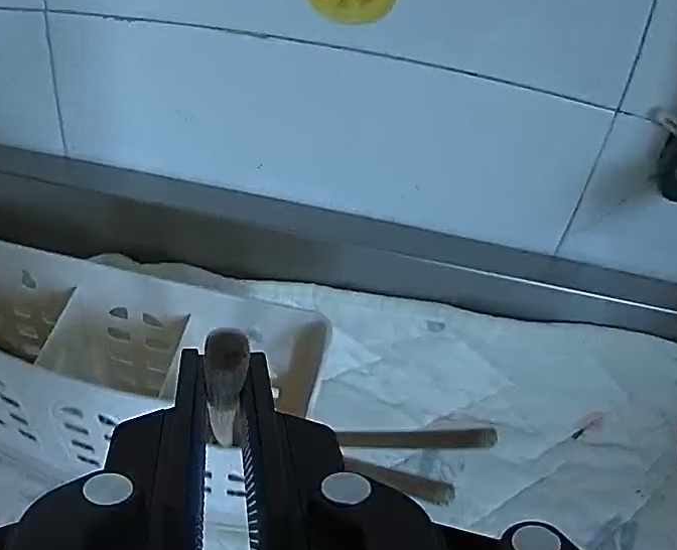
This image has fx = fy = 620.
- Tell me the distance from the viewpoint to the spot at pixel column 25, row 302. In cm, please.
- 29.9 centimetres
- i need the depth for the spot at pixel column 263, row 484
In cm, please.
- 8.9 centimetres
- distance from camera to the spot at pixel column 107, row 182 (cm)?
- 37.8 centimetres
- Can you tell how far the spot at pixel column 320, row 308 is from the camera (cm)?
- 39.6 centimetres
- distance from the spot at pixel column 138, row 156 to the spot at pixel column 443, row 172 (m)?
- 0.191 metres
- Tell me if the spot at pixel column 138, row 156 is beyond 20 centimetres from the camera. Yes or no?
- Yes
